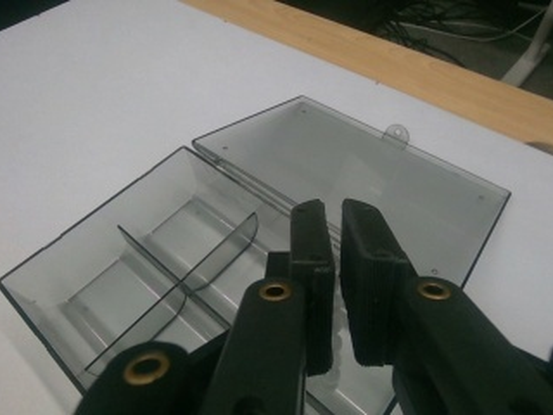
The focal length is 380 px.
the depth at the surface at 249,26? I'd say 461 mm.
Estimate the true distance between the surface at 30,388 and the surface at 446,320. That's roughly 228 mm.
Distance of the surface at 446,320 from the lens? Approximately 60 mm.
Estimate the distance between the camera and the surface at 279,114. I'd estimate 326 mm.
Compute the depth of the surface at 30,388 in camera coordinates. The depth is 204 mm.
